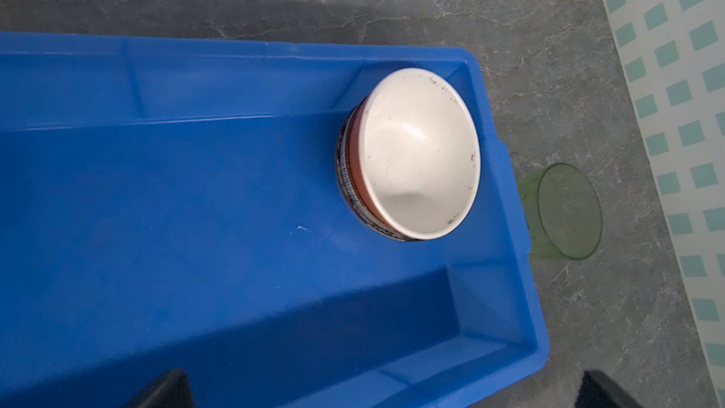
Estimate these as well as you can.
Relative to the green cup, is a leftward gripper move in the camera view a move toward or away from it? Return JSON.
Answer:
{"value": "away from"}
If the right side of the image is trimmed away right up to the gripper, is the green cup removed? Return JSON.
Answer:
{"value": "yes"}
